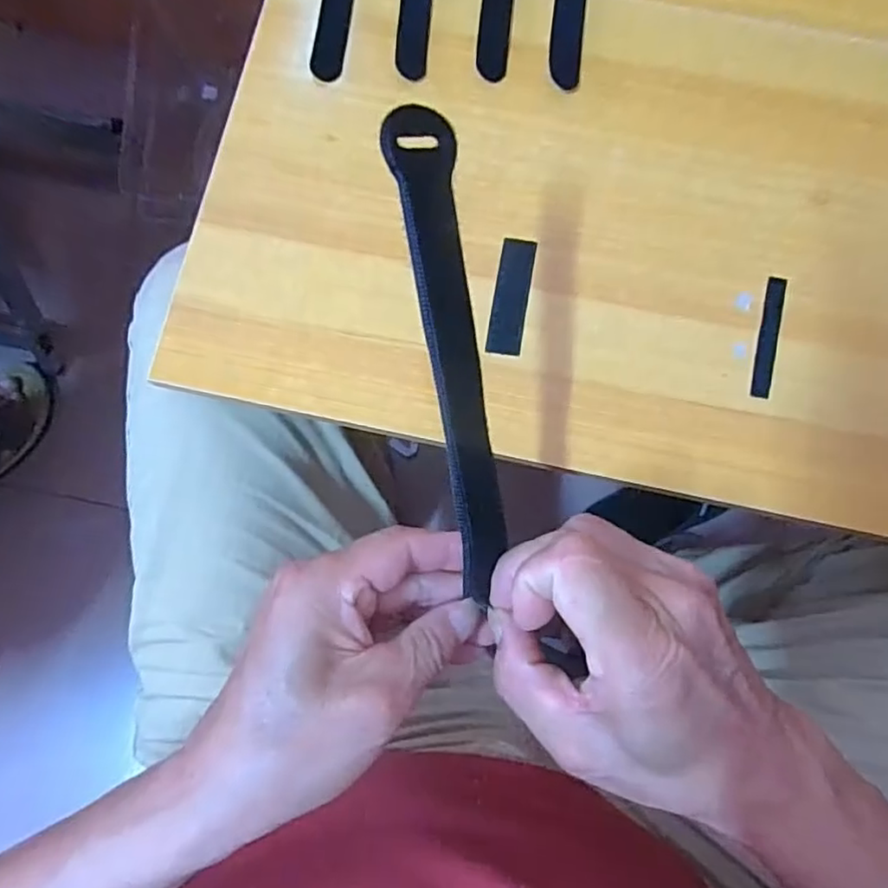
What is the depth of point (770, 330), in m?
0.34
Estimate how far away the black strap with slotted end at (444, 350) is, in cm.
24.4
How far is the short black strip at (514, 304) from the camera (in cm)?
35.0
